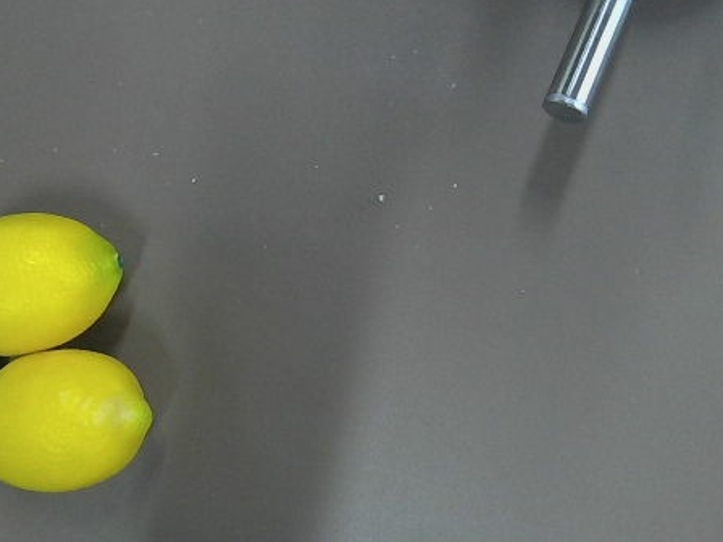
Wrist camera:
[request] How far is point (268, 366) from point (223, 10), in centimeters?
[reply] The 3D distance between point (268, 366) and point (223, 10) comes to 18.6 centimeters.
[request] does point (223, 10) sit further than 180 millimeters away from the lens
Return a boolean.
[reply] True
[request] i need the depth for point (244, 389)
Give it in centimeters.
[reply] The distance from the camera to point (244, 389) is 38.1 centimeters.
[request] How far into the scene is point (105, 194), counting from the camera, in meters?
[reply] Measured from the camera, point (105, 194) is 0.391 meters away.
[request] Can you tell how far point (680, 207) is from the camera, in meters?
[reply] Point (680, 207) is at a depth of 0.359 meters.
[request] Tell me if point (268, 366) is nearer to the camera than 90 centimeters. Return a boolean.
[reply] True
